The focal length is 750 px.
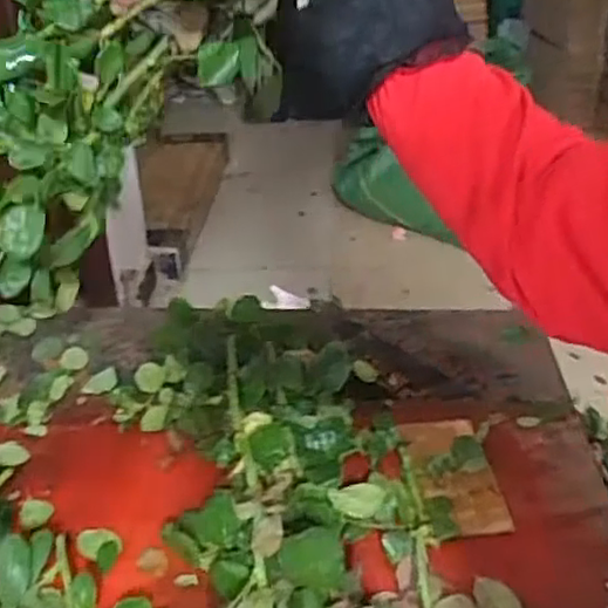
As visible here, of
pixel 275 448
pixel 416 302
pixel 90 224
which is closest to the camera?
pixel 90 224

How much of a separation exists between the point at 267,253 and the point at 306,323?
1.404 m

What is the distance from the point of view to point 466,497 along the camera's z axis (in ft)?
2.374

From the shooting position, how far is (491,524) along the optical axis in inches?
27.71

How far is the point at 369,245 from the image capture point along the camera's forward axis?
2.297 meters

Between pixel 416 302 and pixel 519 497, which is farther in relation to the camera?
pixel 416 302

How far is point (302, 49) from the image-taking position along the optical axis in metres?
0.470

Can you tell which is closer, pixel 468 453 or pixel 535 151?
pixel 535 151

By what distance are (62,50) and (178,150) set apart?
6.192 feet

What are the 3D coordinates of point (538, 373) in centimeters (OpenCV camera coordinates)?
(25.7, 7.2, 85.6)

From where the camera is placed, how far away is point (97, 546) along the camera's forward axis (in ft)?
2.260

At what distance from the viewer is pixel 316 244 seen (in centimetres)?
230.4

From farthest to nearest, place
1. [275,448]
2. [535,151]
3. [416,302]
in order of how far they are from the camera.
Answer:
[416,302] > [275,448] > [535,151]

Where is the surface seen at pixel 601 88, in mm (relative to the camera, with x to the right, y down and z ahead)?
(902, -656, 2238)

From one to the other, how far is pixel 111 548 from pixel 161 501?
0.195 ft

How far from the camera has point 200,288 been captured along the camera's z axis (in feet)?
7.385

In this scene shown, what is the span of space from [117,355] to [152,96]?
1.337ft

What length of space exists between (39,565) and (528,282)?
1.418 feet

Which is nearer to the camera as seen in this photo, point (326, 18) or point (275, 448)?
point (326, 18)

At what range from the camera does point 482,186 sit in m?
0.465

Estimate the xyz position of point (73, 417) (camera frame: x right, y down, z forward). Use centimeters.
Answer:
(-24.8, 11.9, 81.9)

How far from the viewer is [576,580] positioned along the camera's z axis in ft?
2.181

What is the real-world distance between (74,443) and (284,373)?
0.228 meters
